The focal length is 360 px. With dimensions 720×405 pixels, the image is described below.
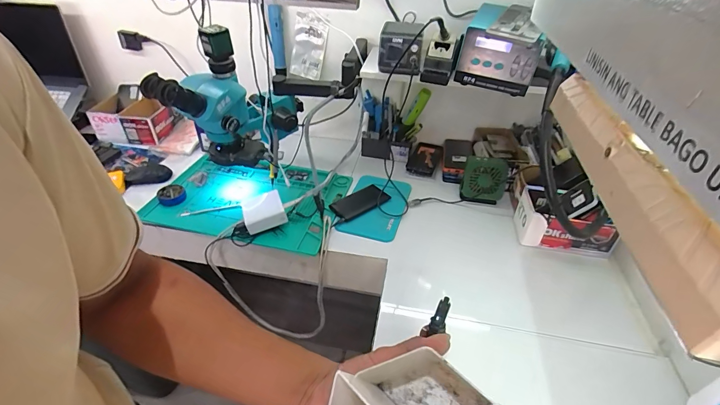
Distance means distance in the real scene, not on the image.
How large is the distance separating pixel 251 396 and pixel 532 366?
0.443 metres

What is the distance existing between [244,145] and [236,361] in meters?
0.576

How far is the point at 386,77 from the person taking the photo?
0.781 meters

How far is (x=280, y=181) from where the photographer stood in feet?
3.009

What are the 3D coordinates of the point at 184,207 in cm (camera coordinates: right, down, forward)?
(-41.3, 1.2, 83.9)

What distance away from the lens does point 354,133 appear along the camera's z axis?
3.590 feet

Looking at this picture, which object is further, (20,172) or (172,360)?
(172,360)

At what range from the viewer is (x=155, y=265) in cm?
35.7

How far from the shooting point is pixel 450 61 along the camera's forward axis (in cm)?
73.0

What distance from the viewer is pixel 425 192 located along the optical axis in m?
0.891

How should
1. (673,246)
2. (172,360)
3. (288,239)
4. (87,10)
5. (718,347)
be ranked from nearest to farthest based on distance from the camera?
1. (718,347)
2. (673,246)
3. (172,360)
4. (288,239)
5. (87,10)

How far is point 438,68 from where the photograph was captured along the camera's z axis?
2.393ft

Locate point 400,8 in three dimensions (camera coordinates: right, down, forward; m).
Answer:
(0.099, -0.478, 0.879)

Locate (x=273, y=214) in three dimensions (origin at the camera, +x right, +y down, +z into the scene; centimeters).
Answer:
(-18.5, 2.7, 76.8)

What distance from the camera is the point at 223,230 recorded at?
779 mm

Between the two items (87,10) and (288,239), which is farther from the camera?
(87,10)

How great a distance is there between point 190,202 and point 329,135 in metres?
0.466

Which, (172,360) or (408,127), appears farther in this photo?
(408,127)

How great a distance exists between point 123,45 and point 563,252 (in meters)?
1.249

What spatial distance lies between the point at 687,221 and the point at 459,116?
2.671ft

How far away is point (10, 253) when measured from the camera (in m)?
0.174

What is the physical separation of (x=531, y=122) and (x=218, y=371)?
926mm

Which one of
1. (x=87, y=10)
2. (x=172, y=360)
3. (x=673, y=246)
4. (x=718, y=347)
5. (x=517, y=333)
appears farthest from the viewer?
(x=87, y=10)
